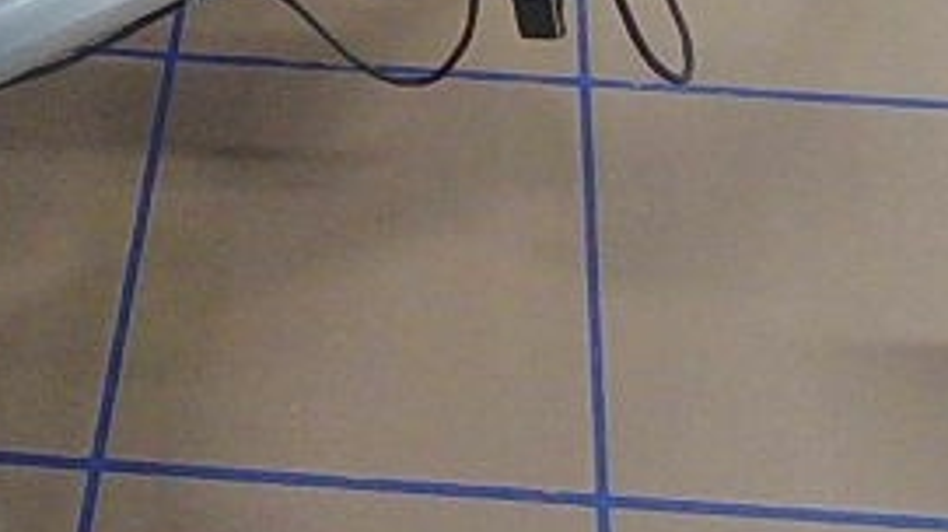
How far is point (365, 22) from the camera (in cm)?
127.4
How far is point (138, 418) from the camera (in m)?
1.04
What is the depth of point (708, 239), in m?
1.14
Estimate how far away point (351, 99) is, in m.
1.22
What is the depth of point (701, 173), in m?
1.18
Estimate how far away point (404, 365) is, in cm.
106.5
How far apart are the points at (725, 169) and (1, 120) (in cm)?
67.0
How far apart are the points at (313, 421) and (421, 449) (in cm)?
8.9
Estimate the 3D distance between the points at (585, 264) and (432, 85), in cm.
22.7
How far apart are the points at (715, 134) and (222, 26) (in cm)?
48.2
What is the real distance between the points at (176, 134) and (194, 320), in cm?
19.0
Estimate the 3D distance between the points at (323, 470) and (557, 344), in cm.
22.2
